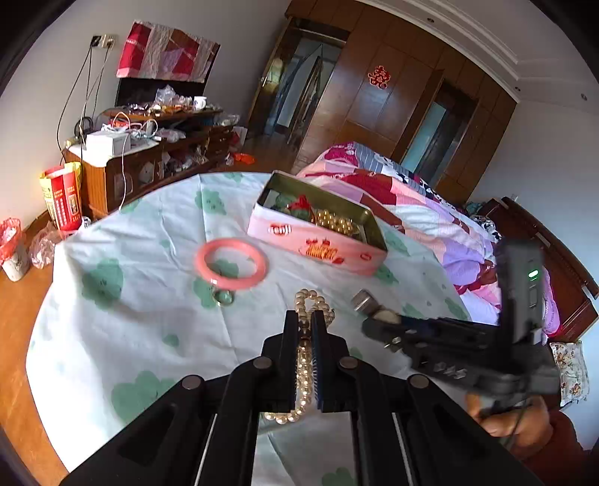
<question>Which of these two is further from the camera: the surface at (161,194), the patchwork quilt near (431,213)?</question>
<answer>The patchwork quilt near (431,213) is deeper.</answer>
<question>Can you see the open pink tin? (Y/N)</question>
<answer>Y</answer>
